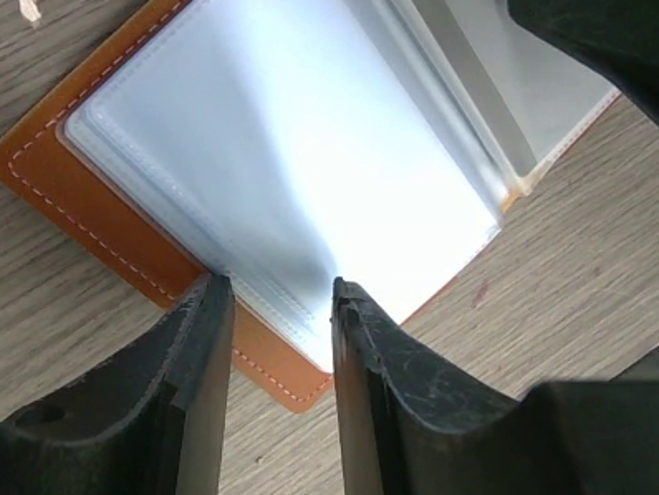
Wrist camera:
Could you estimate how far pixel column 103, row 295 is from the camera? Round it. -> 0.14 m
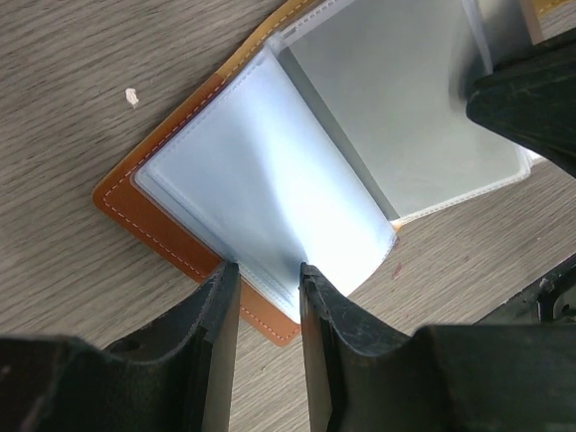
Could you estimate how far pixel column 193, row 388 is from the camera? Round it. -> 0.06 m
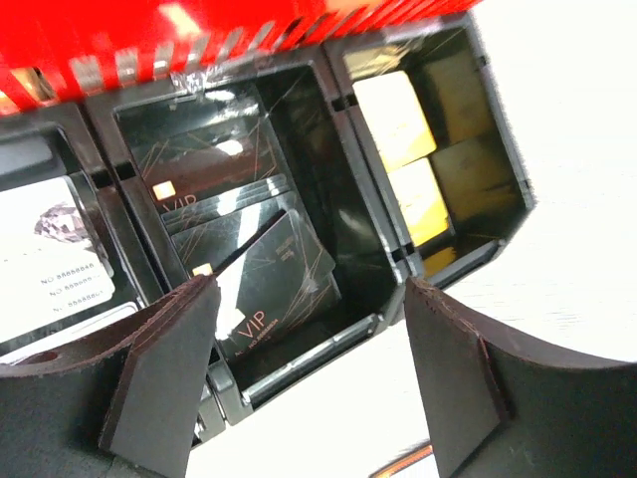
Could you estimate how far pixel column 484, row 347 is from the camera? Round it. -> 0.08 m
